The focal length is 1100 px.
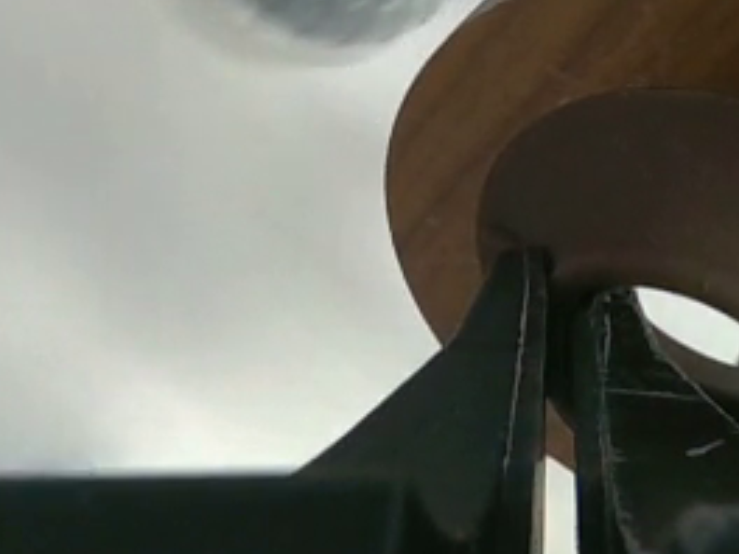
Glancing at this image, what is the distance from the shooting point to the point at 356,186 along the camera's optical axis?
1.501 ft

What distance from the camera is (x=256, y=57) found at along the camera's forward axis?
447mm

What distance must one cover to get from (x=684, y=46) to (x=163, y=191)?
33.7 centimetres

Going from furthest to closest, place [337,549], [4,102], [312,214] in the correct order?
[312,214]
[4,102]
[337,549]

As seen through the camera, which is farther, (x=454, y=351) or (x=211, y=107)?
(x=211, y=107)

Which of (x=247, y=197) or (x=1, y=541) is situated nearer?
(x=1, y=541)

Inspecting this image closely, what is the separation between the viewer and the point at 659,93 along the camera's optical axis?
11.9 cm

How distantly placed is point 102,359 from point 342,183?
113mm

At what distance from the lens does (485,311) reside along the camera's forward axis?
0.120m

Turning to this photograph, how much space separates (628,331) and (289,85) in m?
0.354

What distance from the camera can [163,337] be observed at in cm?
43.0

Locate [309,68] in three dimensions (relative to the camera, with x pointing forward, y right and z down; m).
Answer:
(0.454, -0.024, -0.086)

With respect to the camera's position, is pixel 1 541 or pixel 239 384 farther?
pixel 239 384

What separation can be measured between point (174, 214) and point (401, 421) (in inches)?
13.86

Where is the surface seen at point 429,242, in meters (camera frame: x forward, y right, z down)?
(0.152, 0.008, -0.005)

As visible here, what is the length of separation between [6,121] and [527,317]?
33.9 cm

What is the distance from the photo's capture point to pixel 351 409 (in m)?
0.451

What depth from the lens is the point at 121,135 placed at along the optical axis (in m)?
0.429

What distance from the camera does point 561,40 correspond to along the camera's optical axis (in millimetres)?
123

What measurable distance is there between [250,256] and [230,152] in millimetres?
41

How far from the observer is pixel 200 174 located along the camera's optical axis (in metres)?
0.438

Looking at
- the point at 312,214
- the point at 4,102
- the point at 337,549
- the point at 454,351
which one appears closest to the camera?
the point at 337,549

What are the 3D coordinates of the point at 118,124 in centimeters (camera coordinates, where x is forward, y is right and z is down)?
(42.9, -9.3, -5.8)
